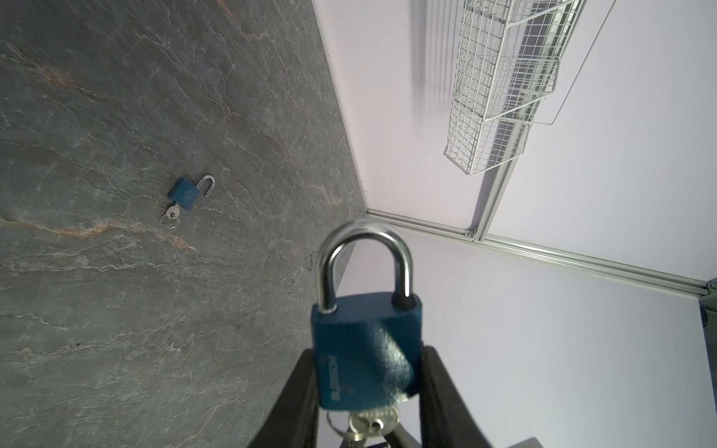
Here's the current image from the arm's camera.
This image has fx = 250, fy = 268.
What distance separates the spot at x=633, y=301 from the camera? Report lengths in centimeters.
70.8
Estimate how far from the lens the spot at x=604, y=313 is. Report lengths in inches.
27.6
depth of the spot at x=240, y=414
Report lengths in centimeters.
46.1
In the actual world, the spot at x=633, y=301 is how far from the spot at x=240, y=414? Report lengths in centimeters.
102.3
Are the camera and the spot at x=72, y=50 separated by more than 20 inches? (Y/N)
N
